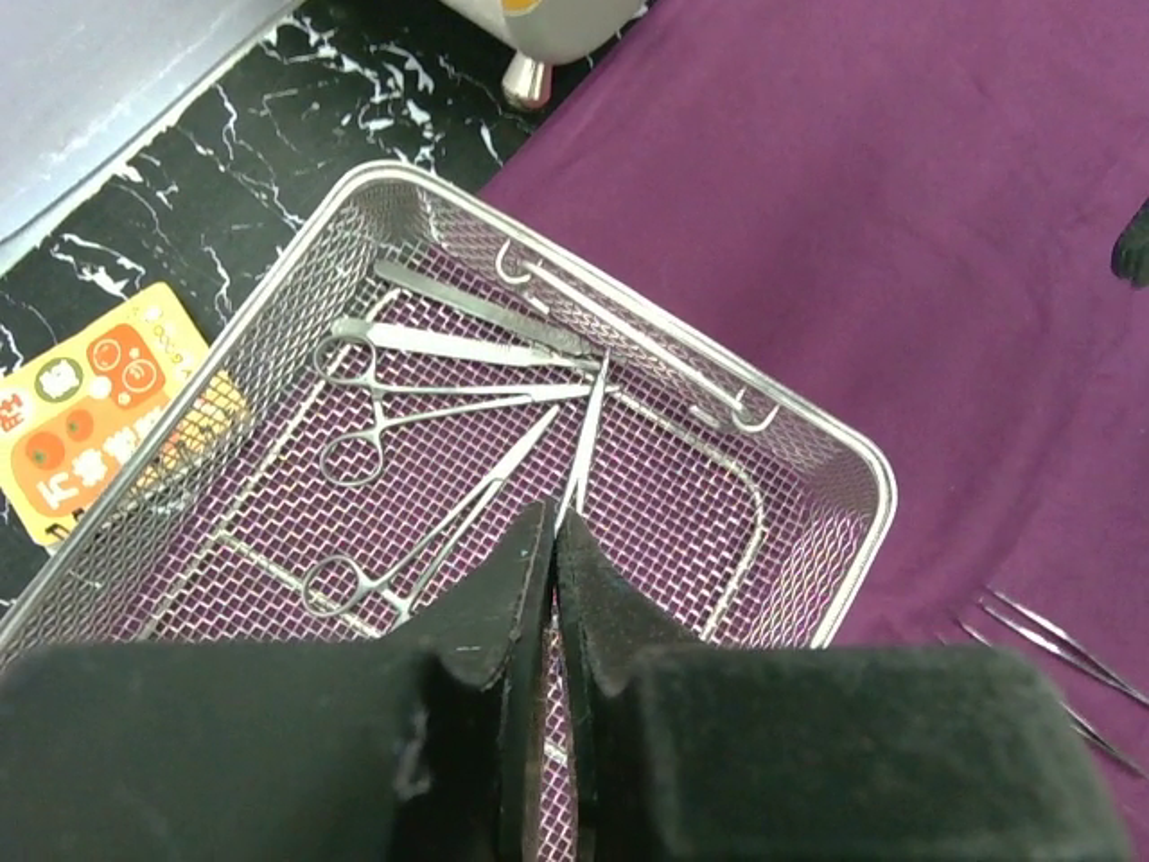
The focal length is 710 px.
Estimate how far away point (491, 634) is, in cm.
8.2
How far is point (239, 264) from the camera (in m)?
0.337
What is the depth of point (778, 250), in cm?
35.5
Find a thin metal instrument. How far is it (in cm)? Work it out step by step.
Location: (532, 331)
Edges: (376, 268), (595, 353)
Apparent size = √((595 - 376)² + (353 - 268)²) = 235 px
Actual size ≈ 11.1 cm
Depth = focal length · actual size / apparent size = 710 · 11.1 / 235 = 33.5 cm
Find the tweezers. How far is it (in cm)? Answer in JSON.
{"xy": [1067, 638], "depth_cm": 32.7}
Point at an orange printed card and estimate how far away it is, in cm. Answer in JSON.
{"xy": [85, 403], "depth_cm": 31.0}
